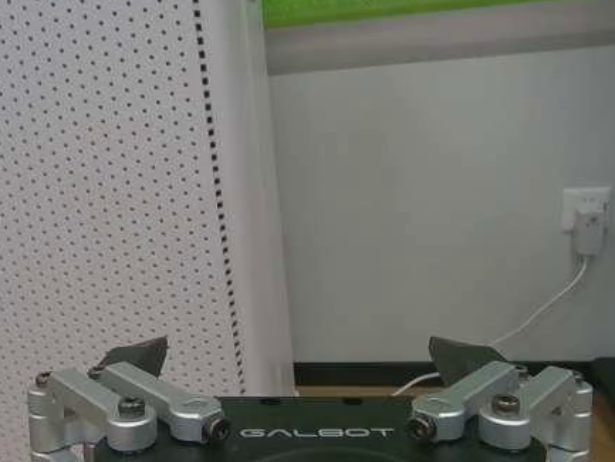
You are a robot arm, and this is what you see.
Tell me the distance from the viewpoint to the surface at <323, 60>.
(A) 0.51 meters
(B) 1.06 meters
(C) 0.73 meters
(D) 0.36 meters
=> (B)
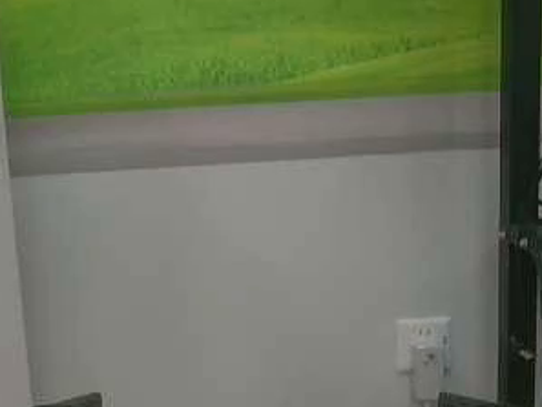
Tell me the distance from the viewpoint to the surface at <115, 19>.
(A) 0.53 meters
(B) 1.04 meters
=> (B)
